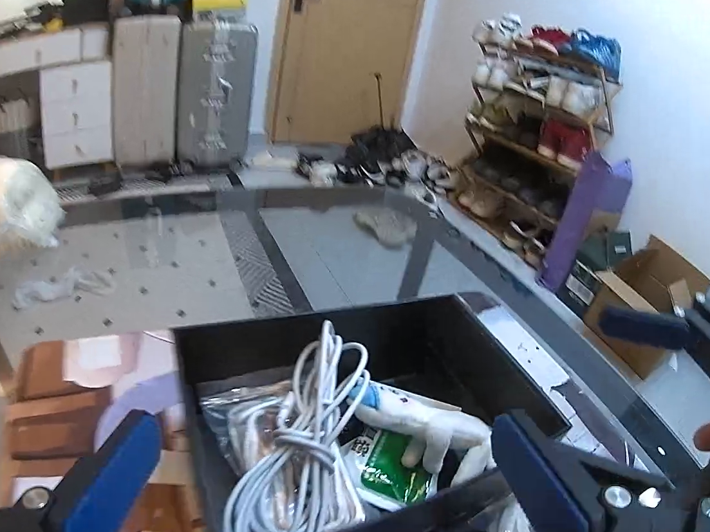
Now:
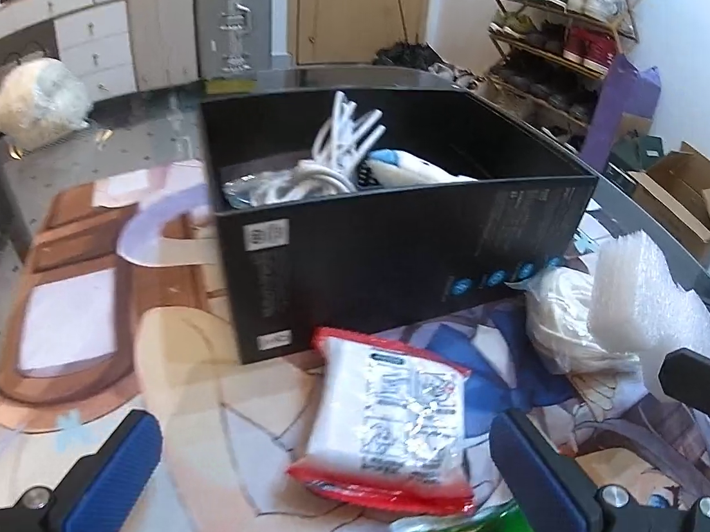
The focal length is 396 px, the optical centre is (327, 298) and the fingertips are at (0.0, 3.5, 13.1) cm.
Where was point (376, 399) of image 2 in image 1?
out of view
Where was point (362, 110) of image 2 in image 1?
[347, 344]
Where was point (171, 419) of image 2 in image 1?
out of view
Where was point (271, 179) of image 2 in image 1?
[248, 400]
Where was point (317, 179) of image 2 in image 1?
[301, 449]
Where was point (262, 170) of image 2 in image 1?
[238, 386]
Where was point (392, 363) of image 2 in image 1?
out of view
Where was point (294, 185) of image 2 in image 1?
[277, 449]
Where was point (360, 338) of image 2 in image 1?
out of view
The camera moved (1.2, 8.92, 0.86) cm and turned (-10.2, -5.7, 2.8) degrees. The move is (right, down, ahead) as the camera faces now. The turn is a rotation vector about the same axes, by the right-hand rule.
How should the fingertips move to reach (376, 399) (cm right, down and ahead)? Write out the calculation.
In image 1: out of view, so can't triangulate
Depth ≈ 12.6 cm
Right of the camera = (x - centre x) × depth / focal length = (376 - 327) × 12.6 / 396 = 1.6 cm
Down from the camera = (y - centre y) × depth / focal length = (399 - 298) × 12.6 / 396 = 3.2 cm
Offset = (right, down, depth) - fingertips = (1.6, 3.2, 12.6) - (0.0, 3.5, 13.1) = (1.6, -0.3, -0.5) cm
Is that point where the fingertips would close? yes
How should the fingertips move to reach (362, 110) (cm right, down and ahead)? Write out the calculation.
In image 1: (347, 344)
Lens distortion: too large to triangulate
Depth ≈ 21.7 cm
Right of the camera ≈ 2.1 cm
Down from the camera ≈ -11.2 cm
Offset = (right, down, depth) - fingertips = (2.1, -11.2, 21.7) - (0.0, 3.5, 13.1) = (2.1, -14.7, 8.6) cm
Is that point where the fingertips would close? no
